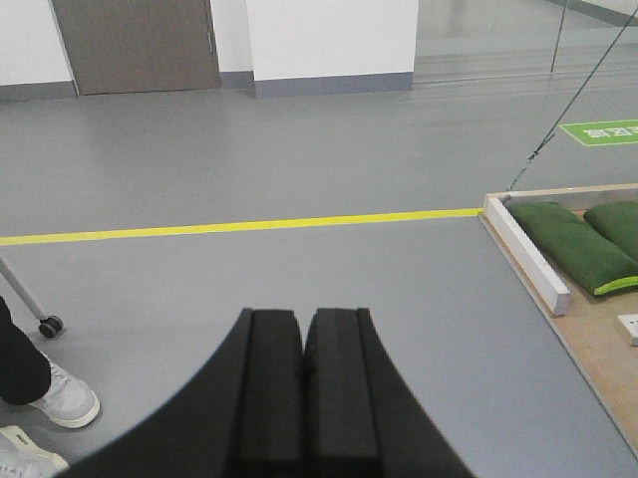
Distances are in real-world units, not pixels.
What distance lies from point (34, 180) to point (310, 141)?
48.94 inches

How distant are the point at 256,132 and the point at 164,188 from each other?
64.5 cm

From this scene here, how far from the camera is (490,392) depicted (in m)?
1.13

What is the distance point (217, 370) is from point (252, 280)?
143.3 centimetres

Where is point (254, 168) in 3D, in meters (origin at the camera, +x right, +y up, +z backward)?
(-0.225, 0.214, -2.162)

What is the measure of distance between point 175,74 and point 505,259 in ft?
7.71

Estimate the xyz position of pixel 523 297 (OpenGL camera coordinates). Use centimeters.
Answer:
(61.0, -22.4, -138.9)

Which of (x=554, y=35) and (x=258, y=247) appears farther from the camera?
(x=554, y=35)

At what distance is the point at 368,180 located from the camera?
2017mm

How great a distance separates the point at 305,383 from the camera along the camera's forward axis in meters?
0.10

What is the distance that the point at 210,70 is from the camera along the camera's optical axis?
308.2 centimetres

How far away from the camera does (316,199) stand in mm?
1912

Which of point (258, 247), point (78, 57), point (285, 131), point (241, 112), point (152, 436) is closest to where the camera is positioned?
point (152, 436)

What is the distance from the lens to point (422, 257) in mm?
1563

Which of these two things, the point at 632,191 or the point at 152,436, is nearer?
the point at 152,436

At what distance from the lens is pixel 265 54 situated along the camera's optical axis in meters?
2.82

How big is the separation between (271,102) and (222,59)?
46.8 centimetres

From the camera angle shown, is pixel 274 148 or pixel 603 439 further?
pixel 274 148

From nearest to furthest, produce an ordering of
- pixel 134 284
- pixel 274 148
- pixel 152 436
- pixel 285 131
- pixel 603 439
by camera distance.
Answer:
1. pixel 152 436
2. pixel 603 439
3. pixel 134 284
4. pixel 274 148
5. pixel 285 131

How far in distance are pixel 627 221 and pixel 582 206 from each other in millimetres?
193

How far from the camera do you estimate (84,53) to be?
3.01 m

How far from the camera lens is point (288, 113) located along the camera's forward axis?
8.925 ft

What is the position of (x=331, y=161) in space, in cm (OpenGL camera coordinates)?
(11.2, 24.7, -218.0)
